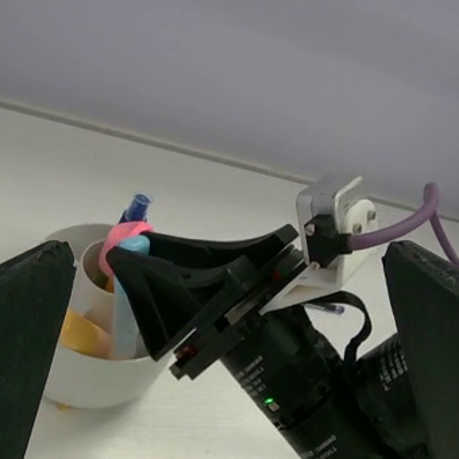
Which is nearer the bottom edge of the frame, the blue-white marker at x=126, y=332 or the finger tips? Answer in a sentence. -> The blue-white marker at x=126, y=332 is nearer the bottom of the frame than the finger tips.
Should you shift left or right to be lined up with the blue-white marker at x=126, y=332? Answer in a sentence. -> For alignment with the blue-white marker at x=126, y=332, the direction of travel is left.
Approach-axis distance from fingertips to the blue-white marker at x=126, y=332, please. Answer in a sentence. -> In the pointing direction, the distance still to close between the jaws and the blue-white marker at x=126, y=332 is 8.8 centimetres.
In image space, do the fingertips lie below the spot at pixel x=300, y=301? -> No.
